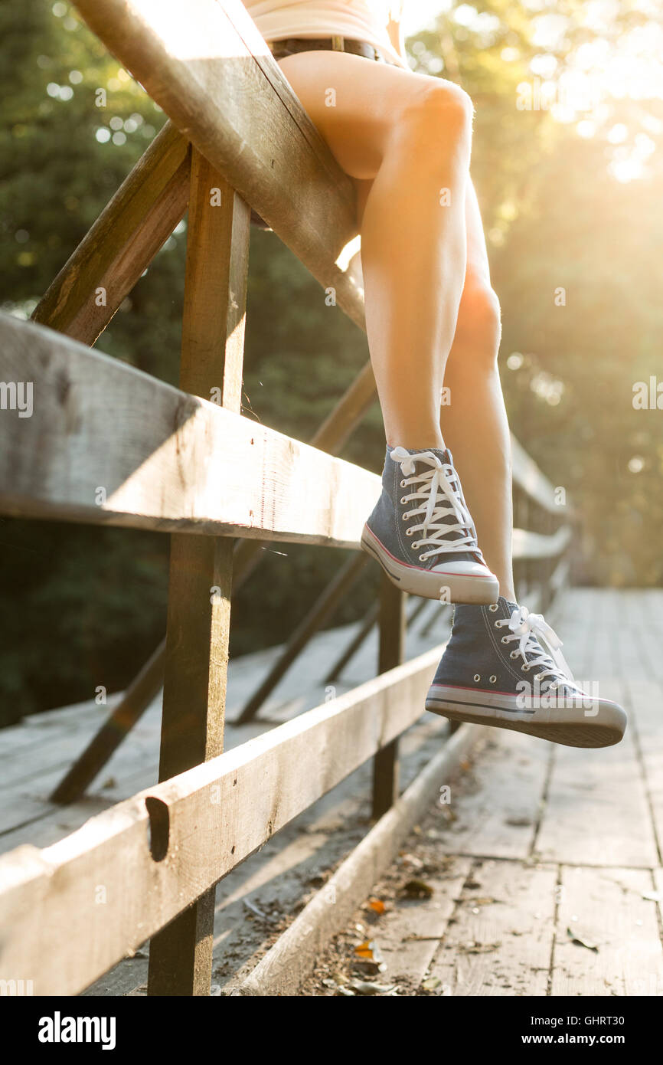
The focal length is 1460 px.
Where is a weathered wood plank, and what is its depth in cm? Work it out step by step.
Position in the image: (199, 558)
Edge pixels: (180, 993), (218, 175)
Apparent size = √((218 - 180)² + (993 - 175)²) = 819 px
Physical size ≈ 86.0 cm
Depth = focal length · physical size / apparent size = 1460 · 86.0 / 819 = 153.3 cm
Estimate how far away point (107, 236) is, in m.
1.599
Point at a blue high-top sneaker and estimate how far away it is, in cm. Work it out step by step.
Position in the image: (517, 679)
Edge pixels: (449, 640), (619, 738)
Apparent size = √((619 - 449)² + (738 - 640)²) = 196 px
Physical size ≈ 24.2 cm
Depth = focal length · physical size / apparent size = 1460 · 24.2 / 196 = 180.3 cm
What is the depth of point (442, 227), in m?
1.741
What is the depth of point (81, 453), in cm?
121.9
